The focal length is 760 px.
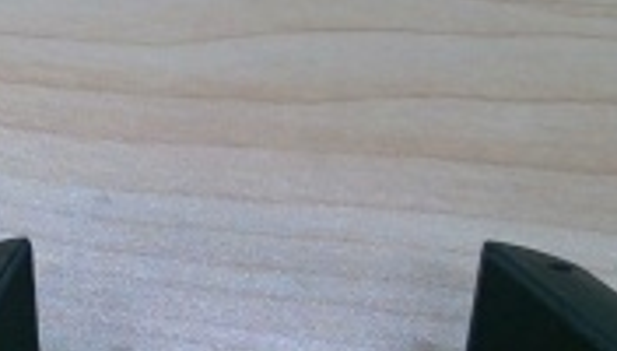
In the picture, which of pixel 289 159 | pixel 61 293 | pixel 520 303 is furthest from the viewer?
pixel 289 159

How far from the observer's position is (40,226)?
0.12 m

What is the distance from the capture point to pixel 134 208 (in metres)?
0.12

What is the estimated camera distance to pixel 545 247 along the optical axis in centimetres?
12.8

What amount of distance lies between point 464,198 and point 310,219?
26mm

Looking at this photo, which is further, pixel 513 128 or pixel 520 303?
pixel 513 128

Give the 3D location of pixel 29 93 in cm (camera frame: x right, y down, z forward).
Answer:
(-4.9, -1.5, 13.1)

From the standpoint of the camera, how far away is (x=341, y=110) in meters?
0.14

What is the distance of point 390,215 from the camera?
0.416 feet

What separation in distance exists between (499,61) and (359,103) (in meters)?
0.03

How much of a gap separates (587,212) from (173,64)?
0.245 ft

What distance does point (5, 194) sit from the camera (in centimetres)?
11.8

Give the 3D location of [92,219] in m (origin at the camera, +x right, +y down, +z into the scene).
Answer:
(-0.034, 0.007, 0.118)

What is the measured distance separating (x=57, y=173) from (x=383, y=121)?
5.7 centimetres

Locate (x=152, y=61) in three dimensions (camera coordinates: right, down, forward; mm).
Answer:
(-29, -21, 139)

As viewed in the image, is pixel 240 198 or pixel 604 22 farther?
pixel 604 22

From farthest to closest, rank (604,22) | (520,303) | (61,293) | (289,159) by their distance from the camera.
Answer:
(604,22), (289,159), (61,293), (520,303)

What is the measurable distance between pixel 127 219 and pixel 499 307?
59 millimetres

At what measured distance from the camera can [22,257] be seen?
0.09 meters

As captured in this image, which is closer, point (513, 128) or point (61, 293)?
point (61, 293)

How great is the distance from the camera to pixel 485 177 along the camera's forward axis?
13.4 cm

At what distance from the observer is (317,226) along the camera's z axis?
4.87 inches
